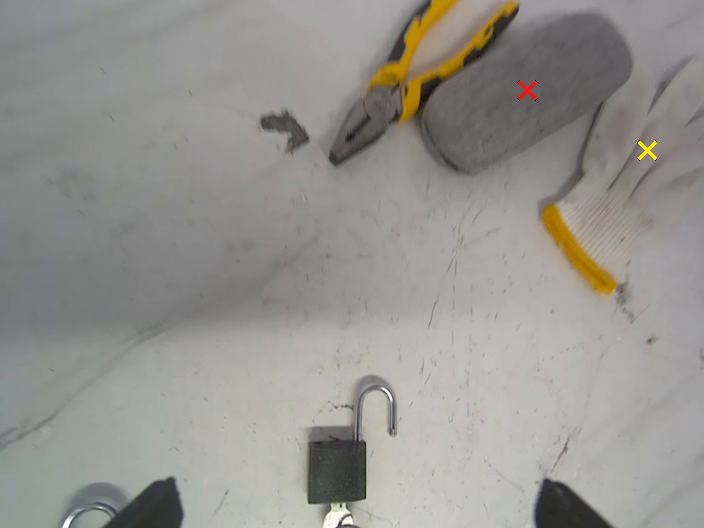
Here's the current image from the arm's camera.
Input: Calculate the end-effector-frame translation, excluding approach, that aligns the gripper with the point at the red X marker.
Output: Needs 105 millimetres right and 78 millimetres up to point at the point at the red X marker.
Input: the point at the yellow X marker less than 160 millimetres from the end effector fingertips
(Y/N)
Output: N
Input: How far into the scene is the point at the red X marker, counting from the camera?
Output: I'd estimate 243 millimetres.
